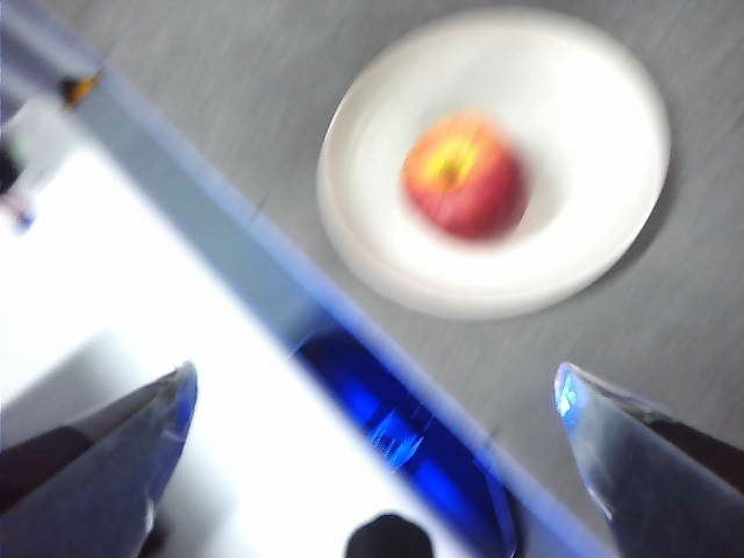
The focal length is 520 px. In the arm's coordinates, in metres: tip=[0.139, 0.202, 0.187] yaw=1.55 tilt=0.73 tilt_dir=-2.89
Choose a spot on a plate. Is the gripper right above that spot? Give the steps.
Plate: pixel (577, 105)
Where the gripper would land: (448, 420)
Error right in the picture ≈ 0.085 m
Error up in the picture ≈ 0.188 m
Picture right, in the arm's axes = (cos(yaw), sin(yaw)) = (cos(1.55), sin(1.55)) = (0.021, 1.000)
Picture up, in the arm's axes = (-sin(yaw), cos(yaw)) = (-1.000, 0.021)
Move = error right · picture right + error up · picture up = 0.085 · (0.021, 1.000) + 0.188 · (-1.000, 0.021) = (-0.186, 0.089) m
Goal = tip + move = (0.139, 0.202) + (-0.186, 0.089) = (-0.047, 0.291) m
Length of the move = √((-0.186)² + 0.089²) = 0.206 m
Lined up (within 0.02 m)? 0.206 ≥ 0.02, so no
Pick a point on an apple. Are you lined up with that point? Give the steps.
Apple: pixel (460, 169)
Where the gripper would land: (448, 420)
Error right in the picture ≈ 0.017 m
Error up in the picture ≈ 0.120 m
Picture right, in the arm's axes = (cos(yaw), sin(yaw)) = (cos(1.55), sin(1.55)) = (0.021, 1.000)
Picture up, in the arm's axes = (-sin(yaw), cos(yaw)) = (-1.000, 0.021)
Move = error right · picture right + error up · picture up = 0.017 · (0.021, 1.000) + 0.120 · (-1.000, 0.021) = (-0.120, 0.020) m
Goal = tip + move = (0.139, 0.202) + (-0.120, 0.020) = (0.019, 0.222) m
Length of the move = √((-0.120)² + 0.020²) = 0.122 m
Lined up (within 0.02 m)? 0.122 ≥ 0.02, so no
